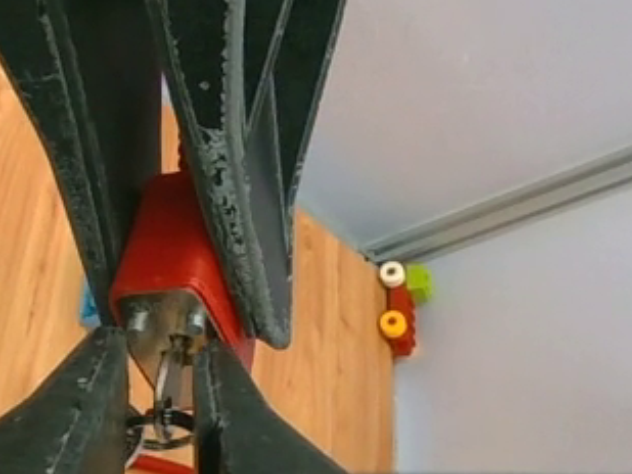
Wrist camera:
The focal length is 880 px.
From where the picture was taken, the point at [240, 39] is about one hundred thirty-one millimetres away.
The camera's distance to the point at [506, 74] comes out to eight hundred forty-five millimetres.
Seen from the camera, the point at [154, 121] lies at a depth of one hundred sixty-two millimetres.
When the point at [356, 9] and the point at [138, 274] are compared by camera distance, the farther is the point at [356, 9].
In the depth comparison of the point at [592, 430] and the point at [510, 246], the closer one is the point at [592, 430].
